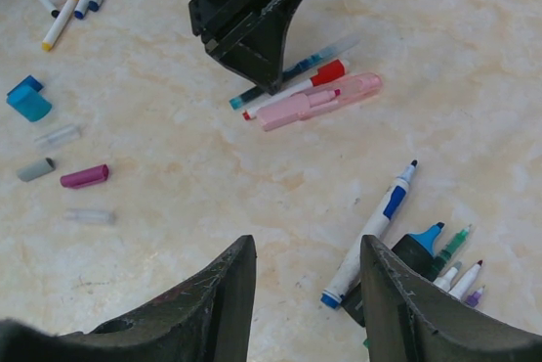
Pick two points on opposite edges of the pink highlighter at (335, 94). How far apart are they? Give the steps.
Real span ≈ 11.8 cm
Edge pixels: (260, 120), (381, 79)
Span in the image = sqrt((381 - 260)^2 + (120 - 79)^2) = 128 px
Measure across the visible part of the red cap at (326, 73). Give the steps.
Real span ≈ 3.3 cm
Edge pixels: (311, 81), (342, 65)
Span in the image = sqrt((342 - 311)^2 + (81 - 65)^2) = 35 px
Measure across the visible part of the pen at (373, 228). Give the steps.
Real span ≈ 13.9 cm
Edge pixels: (327, 305), (416, 160)
Span in the image = sqrt((416 - 327)^2 + (305 - 160)^2) = 170 px
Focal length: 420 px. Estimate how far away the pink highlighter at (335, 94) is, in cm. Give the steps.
Depth = focal length * real span / span in the image = 420 * 11.8 / 128 = 38.7 cm
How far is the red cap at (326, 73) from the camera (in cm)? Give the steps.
Depth = focal length * real span / span in the image = 420 * 3.3 / 35 = 39.6 cm
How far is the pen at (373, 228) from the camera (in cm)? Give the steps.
Depth = focal length * real span / span in the image = 420 * 13.9 / 170 = 34.3 cm
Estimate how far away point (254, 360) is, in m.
0.307
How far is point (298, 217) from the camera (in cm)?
35.1
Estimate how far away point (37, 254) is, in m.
0.360
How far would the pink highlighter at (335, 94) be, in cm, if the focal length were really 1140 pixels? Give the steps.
Depth = focal length * real span / span in the image = 1140 * 11.8 / 128 = 105.1 cm
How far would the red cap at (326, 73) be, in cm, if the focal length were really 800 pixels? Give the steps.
Depth = focal length * real span / span in the image = 800 * 3.3 / 35 = 75.4 cm
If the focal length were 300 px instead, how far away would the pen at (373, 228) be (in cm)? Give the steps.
Depth = focal length * real span / span in the image = 300 * 13.9 / 170 = 24.5 cm
